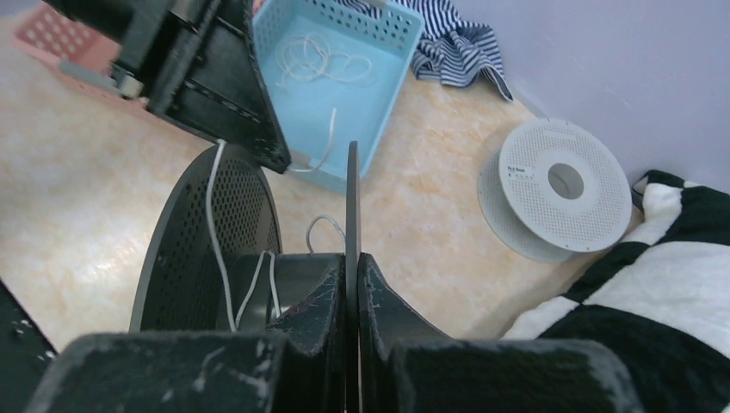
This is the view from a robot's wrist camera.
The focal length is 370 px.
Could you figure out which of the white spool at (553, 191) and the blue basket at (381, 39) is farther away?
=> blue basket
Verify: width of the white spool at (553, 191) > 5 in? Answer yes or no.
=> Yes.
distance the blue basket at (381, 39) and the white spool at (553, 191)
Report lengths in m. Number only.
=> 0.347
